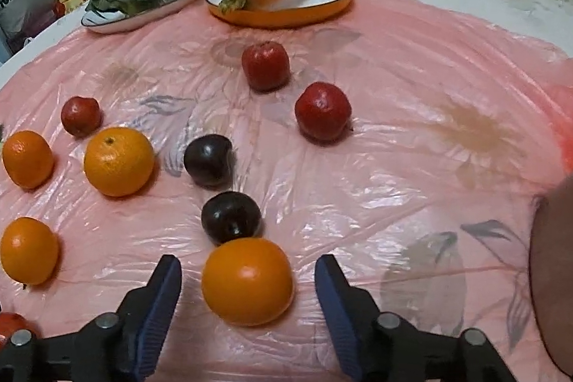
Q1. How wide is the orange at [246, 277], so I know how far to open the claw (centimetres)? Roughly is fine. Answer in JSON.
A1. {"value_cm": 4}

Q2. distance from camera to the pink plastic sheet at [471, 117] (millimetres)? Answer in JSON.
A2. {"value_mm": 168}

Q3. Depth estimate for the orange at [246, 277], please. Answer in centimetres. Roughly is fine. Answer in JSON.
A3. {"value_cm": 11}

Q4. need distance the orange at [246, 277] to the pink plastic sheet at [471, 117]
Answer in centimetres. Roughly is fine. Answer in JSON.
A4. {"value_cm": 18}

